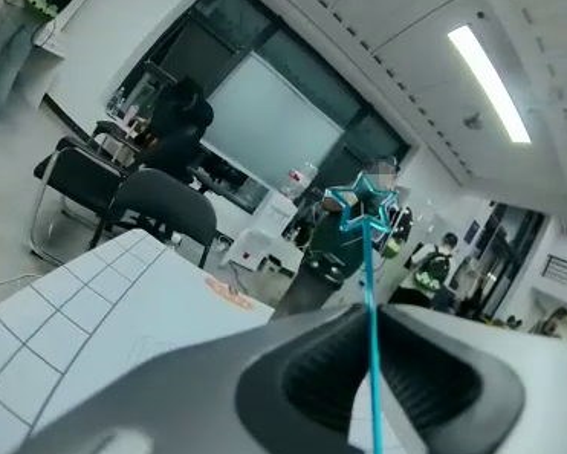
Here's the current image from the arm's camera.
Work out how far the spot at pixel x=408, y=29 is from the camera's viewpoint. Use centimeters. 145.4
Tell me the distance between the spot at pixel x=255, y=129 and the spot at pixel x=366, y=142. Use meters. 1.517
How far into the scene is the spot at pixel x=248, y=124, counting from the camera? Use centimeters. 274.6
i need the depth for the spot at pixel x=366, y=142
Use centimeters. 296.6
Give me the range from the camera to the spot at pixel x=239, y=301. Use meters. 0.548
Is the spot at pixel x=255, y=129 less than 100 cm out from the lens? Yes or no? No.
